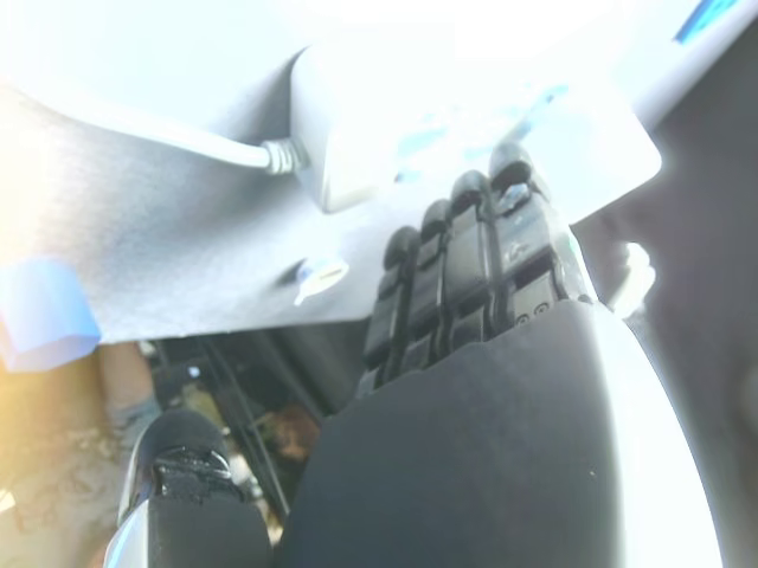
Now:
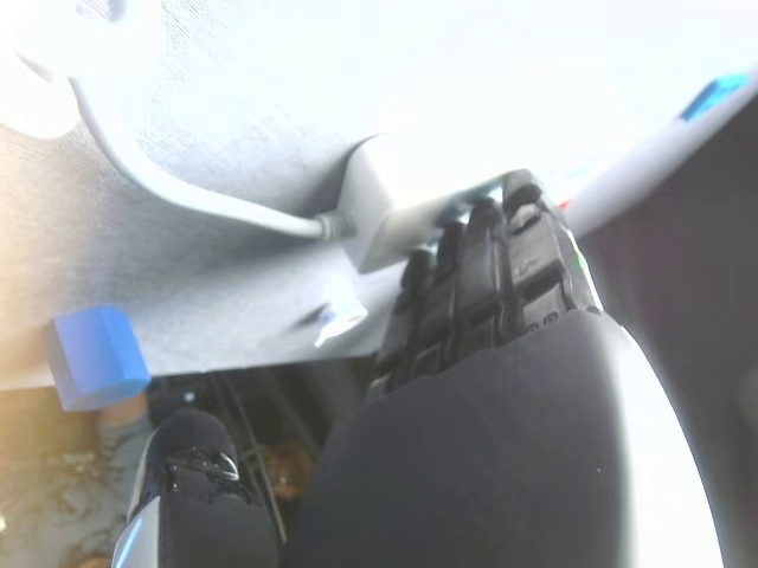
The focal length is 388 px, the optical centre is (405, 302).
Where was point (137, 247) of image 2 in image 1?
[60, 185]
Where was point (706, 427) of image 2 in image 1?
[703, 372]
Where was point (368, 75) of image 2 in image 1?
out of view
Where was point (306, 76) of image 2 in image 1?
out of view
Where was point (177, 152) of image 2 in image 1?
[72, 56]
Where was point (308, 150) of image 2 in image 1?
[238, 58]
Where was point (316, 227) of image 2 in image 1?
[263, 156]
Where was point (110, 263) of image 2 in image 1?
[32, 205]
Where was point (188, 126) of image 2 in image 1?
[77, 19]
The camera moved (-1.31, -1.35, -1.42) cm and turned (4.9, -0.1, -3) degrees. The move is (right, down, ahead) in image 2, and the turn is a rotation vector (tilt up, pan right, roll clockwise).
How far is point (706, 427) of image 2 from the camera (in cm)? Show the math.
In image 1: (703, 372)
Lens distortion: small
Without the rotation = (703, 372) rotated by (-4.9, 0.1, 3) degrees = (705, 423)
Disparity in y = 423 - 427 = -4 px, too small to triangulate
Estimated depth: about 68.7 cm
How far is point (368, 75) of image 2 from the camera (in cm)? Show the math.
In image 1: out of view, so can't triangulate
Estimated depth: about 12.6 cm
